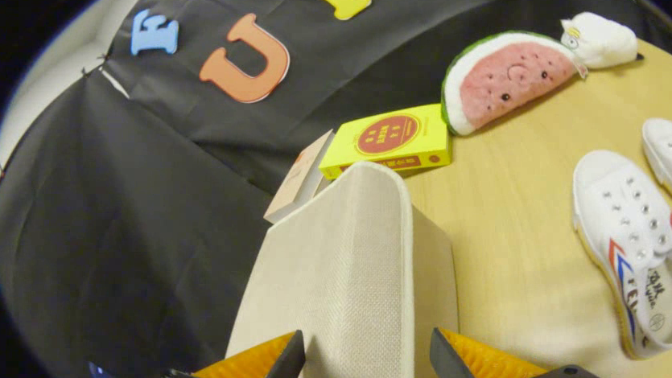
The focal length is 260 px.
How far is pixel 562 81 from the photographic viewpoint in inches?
10.79

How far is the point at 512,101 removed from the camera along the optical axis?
1.071 feet

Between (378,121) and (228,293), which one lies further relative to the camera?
(228,293)

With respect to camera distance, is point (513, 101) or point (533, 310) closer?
point (533, 310)

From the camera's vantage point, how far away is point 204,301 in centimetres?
77.5

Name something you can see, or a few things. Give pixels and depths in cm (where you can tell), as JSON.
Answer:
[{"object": "white plush", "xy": [599, 40]}, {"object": "fabric box", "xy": [354, 277]}, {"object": "yellow book", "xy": [391, 141], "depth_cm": 46.6}, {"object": "watermelon plush", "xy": [507, 76], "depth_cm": 30.4}, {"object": "wooden table", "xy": [519, 205], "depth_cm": 25.5}]

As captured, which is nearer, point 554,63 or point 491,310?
point 491,310

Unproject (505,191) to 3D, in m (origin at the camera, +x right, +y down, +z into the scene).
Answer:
(0.217, -0.002, 0.284)

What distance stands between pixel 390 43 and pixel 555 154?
0.53 meters

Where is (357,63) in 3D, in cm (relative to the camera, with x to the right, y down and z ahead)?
(4.6, -40.9, 65.3)

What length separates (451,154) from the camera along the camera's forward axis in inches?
16.53

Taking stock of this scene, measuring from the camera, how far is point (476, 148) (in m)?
0.38

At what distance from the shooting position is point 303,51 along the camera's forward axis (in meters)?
0.66

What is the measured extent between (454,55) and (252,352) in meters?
0.75

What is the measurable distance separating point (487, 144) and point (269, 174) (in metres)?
0.86

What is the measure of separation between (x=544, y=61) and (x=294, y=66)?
2.175 feet

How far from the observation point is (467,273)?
0.25 m

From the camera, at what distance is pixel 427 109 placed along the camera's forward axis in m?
0.48
